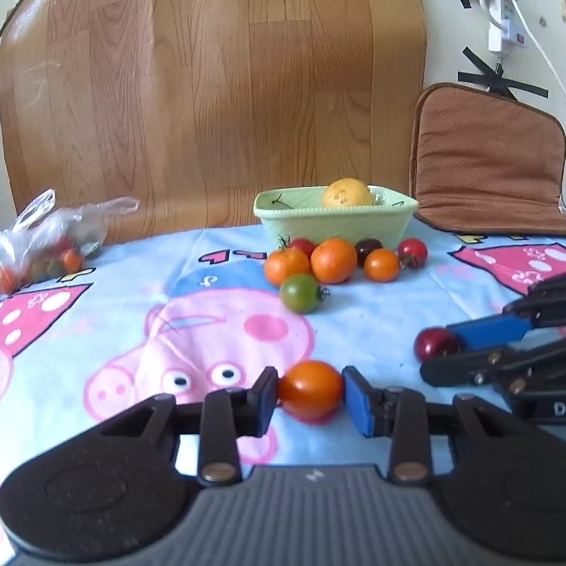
Along the viewing direction, how far away is the orange tomato? Reply in plain English.
Answer: 13.8 cm.
Before I do anything, I need to know how wide the orange tomato is. Reply in plain English.
Answer: It's about 2.9 cm across.
